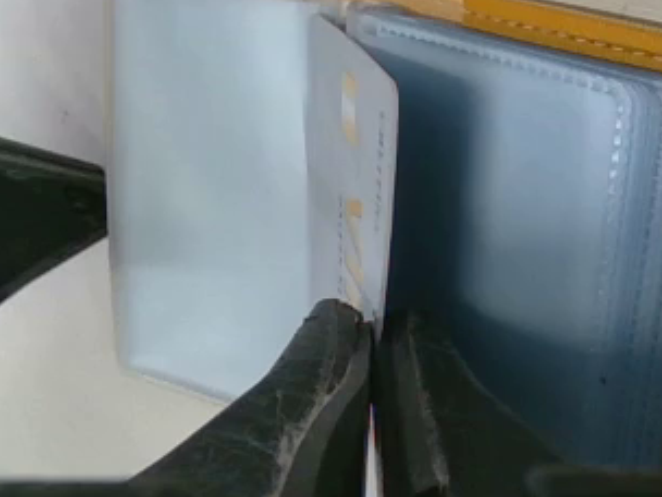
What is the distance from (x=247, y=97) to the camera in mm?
181

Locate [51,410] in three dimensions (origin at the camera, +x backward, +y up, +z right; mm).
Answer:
(-319, -54, -92)

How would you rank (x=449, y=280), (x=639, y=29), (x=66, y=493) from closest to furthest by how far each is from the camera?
(x=66, y=493)
(x=639, y=29)
(x=449, y=280)

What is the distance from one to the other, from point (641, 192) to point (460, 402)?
0.038 metres

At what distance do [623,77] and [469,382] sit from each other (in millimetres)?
44

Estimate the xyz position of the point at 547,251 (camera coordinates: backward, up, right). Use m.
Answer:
(-0.129, 0.000, 0.030)

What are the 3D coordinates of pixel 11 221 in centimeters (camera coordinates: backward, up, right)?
(-21.7, 0.6, -7.2)

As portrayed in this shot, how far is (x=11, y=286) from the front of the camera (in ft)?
0.730

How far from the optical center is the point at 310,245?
0.180 meters

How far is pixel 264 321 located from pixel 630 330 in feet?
0.299

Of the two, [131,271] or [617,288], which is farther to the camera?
[131,271]

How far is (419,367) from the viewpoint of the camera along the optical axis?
115 millimetres

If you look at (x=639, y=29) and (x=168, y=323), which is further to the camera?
(x=168, y=323)

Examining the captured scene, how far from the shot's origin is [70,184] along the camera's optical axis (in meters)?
0.223

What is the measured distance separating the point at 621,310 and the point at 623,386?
0.011m

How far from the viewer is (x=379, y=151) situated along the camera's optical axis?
136mm

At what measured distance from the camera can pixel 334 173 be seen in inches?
6.27

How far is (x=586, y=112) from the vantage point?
120 mm

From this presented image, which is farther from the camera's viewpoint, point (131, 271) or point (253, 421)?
point (131, 271)

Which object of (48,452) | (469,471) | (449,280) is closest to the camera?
(469,471)

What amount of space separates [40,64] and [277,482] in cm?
20.6

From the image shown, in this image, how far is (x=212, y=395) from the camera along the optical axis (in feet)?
0.713

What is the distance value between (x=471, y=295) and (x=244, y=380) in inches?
3.18
